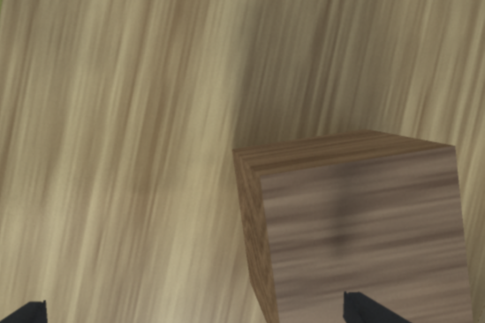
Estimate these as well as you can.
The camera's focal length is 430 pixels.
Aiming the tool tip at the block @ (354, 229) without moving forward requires 2 inches right and 1 inch up.
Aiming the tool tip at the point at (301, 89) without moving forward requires 2 inches right and 2 inches up.
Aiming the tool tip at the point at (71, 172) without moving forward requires 2 inches left and 1 inch up.
